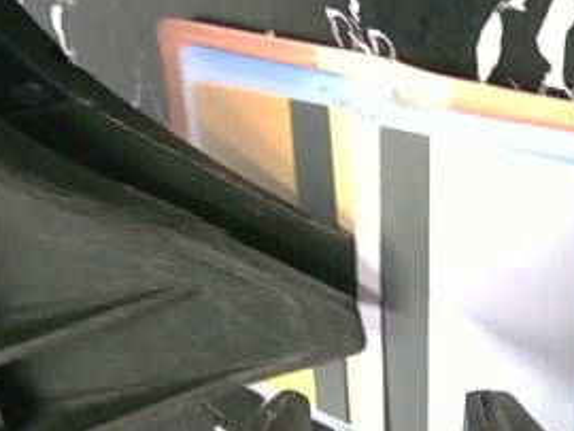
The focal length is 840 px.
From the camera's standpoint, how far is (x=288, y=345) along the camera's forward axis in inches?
6.75

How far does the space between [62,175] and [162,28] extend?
0.10 metres

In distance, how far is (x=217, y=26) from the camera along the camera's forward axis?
225 mm

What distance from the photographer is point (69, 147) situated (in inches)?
6.87

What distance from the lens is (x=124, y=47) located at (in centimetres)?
26.4

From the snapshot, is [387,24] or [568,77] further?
[387,24]

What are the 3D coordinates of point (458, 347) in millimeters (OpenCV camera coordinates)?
(37, 29, 179)

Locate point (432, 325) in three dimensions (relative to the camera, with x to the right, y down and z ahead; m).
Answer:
(0.032, 0.024, 0.182)

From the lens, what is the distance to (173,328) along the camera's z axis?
17.1 centimetres

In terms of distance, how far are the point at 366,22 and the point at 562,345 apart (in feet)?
0.27

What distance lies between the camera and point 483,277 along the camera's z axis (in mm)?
167

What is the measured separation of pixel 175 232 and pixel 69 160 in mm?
22

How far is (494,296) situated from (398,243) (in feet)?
0.09

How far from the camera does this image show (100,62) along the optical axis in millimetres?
277

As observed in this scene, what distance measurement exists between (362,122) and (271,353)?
0.05 m

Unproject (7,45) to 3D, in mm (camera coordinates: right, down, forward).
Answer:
(-53, -32, 177)

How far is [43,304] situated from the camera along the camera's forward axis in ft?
0.56

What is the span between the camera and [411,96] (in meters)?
0.17

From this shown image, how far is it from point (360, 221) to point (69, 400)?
0.07m
